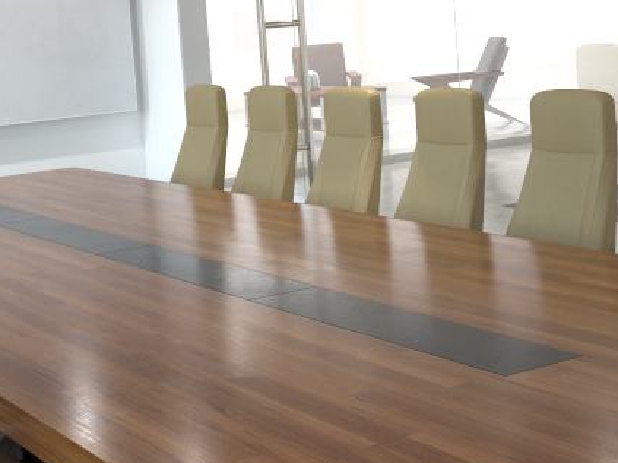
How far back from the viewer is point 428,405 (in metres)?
3.05

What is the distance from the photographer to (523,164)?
8379 millimetres

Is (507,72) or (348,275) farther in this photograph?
(507,72)

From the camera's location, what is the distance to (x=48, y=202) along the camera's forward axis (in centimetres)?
695

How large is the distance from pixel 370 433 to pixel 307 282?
1.62 meters

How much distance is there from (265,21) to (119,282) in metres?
6.36

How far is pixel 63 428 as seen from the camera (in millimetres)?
3020

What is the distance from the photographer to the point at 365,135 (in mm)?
6709

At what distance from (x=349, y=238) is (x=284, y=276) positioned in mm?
722

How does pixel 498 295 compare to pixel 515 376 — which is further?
pixel 498 295

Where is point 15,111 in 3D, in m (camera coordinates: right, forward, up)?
(-2.77, 12.04, 1.12)

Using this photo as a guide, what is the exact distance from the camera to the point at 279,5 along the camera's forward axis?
413 inches

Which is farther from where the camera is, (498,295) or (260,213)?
(260,213)

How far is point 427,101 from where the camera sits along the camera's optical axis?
6236mm

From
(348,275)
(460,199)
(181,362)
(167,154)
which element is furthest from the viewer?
(167,154)

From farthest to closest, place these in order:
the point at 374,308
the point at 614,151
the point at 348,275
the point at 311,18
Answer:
1. the point at 311,18
2. the point at 614,151
3. the point at 348,275
4. the point at 374,308

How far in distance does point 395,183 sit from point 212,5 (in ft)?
9.51

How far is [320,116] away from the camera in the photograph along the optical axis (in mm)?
10232

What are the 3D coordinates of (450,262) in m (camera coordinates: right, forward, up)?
(0.50, 4.66, -0.10)

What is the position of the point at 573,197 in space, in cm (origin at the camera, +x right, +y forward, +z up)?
(109, 546, 14)

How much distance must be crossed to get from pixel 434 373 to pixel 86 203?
151 inches

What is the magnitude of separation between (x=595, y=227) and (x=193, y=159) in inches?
136

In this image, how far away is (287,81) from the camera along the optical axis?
34.7ft
